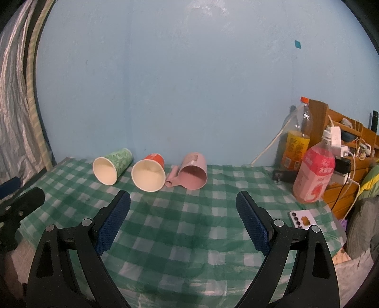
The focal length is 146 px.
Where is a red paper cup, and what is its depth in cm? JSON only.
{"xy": [148, 172], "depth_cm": 37.7}
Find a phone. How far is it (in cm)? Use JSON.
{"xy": [302, 219], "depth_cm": 23.5}
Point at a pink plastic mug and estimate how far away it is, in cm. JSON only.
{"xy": [193, 174], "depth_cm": 41.0}
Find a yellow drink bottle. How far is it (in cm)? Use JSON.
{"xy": [296, 140], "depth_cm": 36.0}
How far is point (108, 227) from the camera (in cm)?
7.1
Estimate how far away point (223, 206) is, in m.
0.32
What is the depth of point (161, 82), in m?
0.40
